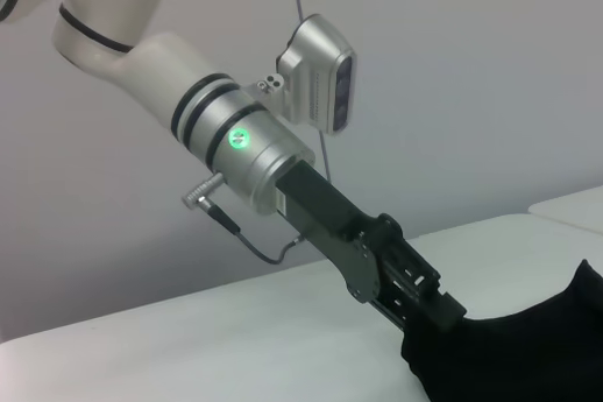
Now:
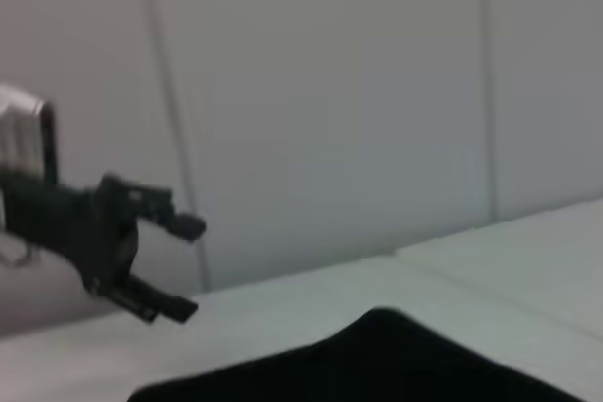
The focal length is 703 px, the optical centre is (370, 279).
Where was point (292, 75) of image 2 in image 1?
[421, 33]
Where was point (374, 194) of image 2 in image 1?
[503, 151]
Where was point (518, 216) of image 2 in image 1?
out of view
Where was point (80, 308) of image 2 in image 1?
[228, 270]
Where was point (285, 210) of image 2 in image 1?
[415, 171]
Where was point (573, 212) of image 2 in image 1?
out of view
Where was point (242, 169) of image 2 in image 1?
[374, 131]
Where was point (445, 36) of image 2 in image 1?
out of view
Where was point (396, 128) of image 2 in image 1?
[526, 82]
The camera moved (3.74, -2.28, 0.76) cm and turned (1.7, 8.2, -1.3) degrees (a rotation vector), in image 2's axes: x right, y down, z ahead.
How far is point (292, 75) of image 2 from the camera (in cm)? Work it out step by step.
Match in image 1: (421, 33)
Lens distortion: small
Corrected for the turn = (421, 33) rotated by (-1.7, -8.2, 1.3) degrees = (325, 56)
Parallax in x = 325 − 292 = 33 px
Pixels from centre = 325 − 370 = -45 px
Depth = (focal length × move right − pixels from centre × move ahead) ÷ parallax = (703 × 3.74 − (-45) × 0.76) ÷ 33 = (2629.22 − (-34.2)) ÷ 33 = 2663.42 ÷ 33 = 80.7 cm
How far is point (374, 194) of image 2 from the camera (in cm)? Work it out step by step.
Match in image 1: (503, 151)
Lens distortion: small
Corrected for the turn = (503, 151) rotated by (-1.7, -8.2, 1.3) degrees = (403, 176)
Parallax in x = 403 − 374 = 29 px
Pixels from centre = 403 − 370 = 33 px
Depth = (focal length × move right − pixels from centre × move ahead) ÷ parallax = (703 × 3.74 − 33 × 0.76) ÷ 29 = (2629.22 − 25.08) ÷ 29 = 2604.14 ÷ 29 = 89.8 cm
